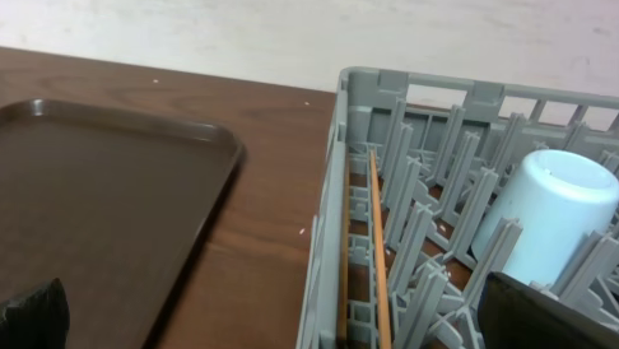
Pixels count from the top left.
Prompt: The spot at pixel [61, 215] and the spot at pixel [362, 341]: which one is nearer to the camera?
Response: The spot at pixel [362, 341] sits closer.

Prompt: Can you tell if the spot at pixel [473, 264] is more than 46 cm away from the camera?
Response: No

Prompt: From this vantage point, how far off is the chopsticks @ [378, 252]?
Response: About 32.7 cm from the camera.

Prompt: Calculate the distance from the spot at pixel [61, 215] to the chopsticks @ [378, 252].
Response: About 27.1 cm apart.

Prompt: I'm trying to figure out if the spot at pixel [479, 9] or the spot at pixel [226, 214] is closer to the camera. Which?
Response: The closer one is the spot at pixel [226, 214].

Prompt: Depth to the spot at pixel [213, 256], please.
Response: That's 32.9 cm.

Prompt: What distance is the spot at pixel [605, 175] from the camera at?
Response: It's about 28.4 cm away.

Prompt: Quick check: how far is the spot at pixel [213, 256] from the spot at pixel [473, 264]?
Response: They're about 20.6 cm apart.

